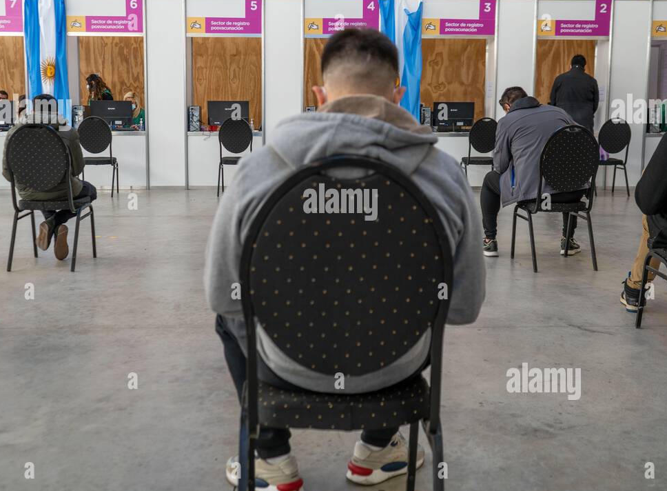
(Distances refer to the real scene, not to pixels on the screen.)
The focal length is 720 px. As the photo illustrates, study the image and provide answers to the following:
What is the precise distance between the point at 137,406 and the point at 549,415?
1.33 metres

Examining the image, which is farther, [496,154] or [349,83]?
[496,154]

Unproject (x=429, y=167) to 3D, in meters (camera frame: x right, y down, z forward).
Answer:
(0.18, -0.15, 1.37)

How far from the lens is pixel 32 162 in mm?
4225

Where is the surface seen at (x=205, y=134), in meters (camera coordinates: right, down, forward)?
(-1.58, -1.38, 8.95)

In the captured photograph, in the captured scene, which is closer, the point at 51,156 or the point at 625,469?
the point at 625,469

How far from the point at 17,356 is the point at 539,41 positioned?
30.2 ft

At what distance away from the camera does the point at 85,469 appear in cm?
192

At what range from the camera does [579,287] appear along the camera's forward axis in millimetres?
4077

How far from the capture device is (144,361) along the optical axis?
2.83m

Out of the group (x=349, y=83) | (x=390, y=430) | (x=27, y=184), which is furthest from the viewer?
(x=27, y=184)

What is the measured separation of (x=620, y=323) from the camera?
132 inches

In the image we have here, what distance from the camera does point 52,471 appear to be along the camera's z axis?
191cm

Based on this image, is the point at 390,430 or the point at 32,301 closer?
the point at 390,430

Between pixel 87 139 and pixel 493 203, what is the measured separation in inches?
197

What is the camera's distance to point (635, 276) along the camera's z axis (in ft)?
11.7

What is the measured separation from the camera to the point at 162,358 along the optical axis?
285 centimetres

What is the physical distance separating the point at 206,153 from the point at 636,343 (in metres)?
6.82

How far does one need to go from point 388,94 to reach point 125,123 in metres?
7.99

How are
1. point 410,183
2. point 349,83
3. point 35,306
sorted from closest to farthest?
point 410,183, point 349,83, point 35,306

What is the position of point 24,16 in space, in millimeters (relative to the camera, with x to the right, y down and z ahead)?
(-3715, -2756, 8674)

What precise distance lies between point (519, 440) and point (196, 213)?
5.20 metres

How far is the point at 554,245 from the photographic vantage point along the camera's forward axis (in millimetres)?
5399
